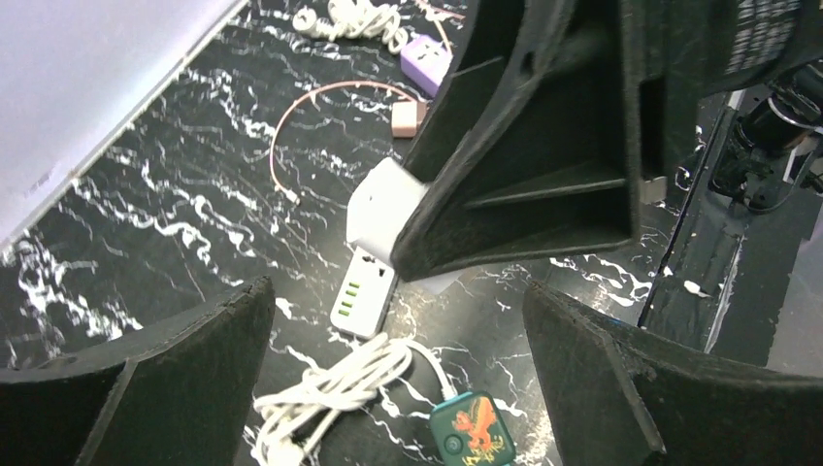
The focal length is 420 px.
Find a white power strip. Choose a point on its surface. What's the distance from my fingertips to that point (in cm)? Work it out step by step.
Where the fingertips would meet: at (397, 287), depth ≈ 14.9 cm
White power strip: at (358, 311), depth ≈ 43.7 cm
Forward = object depth - fingertip depth = 43.7 - 14.9 = 28.8 cm
Right of the fingertips ≈ -4.5 cm
Down from the fingertips ≈ 5.9 cm
Total distance = sqrt(forward^2 + right^2 + down^2) = sqrt(28.8^2 + (-4.5)^2 + 5.9^2) = 29.7 cm
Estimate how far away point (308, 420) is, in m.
0.394
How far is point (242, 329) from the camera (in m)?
0.120
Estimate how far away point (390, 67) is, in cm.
60.2
